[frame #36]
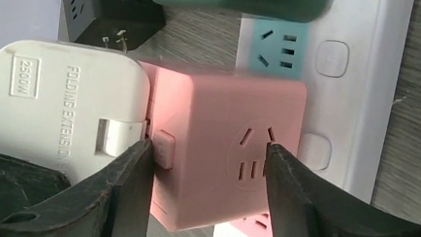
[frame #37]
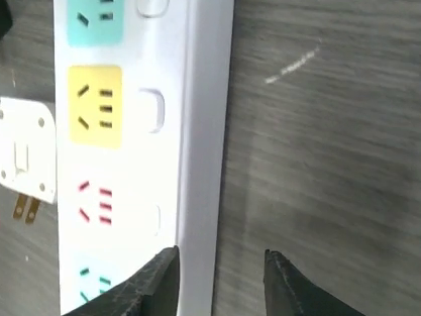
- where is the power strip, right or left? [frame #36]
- right
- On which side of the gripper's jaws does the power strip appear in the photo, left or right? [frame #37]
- left
